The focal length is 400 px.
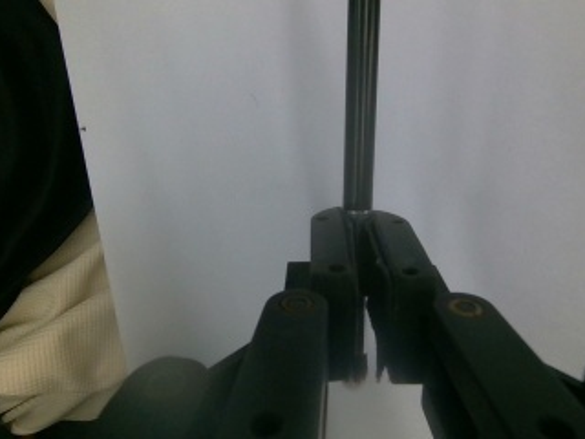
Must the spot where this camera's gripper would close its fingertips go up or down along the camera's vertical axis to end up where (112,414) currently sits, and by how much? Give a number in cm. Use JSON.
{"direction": "down", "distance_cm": 1.8}

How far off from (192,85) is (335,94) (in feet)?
0.203

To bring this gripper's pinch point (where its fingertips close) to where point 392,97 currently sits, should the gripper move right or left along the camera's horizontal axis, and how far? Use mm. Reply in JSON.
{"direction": "right", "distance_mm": 25}

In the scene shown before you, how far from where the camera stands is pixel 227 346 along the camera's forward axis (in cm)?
17.6

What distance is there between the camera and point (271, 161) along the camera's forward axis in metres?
0.171

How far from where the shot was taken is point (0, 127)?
237 mm

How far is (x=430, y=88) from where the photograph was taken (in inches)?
6.32

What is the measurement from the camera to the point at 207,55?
0.568 ft

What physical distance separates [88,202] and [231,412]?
0.244 meters

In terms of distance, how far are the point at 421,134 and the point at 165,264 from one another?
124 millimetres

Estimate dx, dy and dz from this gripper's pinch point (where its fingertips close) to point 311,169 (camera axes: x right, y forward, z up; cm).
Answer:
(-0.9, 5.7, 2.8)

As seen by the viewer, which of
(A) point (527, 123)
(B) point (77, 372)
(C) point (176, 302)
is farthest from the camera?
(B) point (77, 372)

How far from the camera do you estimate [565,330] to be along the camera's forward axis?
0.156m

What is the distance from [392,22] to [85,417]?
315 millimetres

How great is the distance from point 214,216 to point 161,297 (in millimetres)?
43

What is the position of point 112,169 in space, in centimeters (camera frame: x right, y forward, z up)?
(-7.9, 18.1, 2.2)

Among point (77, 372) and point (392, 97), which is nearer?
point (392, 97)

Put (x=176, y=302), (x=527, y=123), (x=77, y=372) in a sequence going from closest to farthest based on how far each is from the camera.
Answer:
(x=527, y=123)
(x=176, y=302)
(x=77, y=372)

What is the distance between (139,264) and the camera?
181mm

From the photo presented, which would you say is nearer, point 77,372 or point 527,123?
point 527,123

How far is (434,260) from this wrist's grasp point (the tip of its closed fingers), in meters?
0.067

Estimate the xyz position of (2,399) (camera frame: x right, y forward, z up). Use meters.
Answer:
(-0.170, 0.245, -0.106)

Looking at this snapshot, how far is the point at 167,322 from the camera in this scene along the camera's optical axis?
18.0 cm

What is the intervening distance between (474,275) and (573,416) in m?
0.125

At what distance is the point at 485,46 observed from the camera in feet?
0.514

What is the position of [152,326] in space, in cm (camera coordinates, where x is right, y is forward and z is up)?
(-6.2, 18.1, -4.8)

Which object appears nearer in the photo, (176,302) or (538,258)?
(538,258)
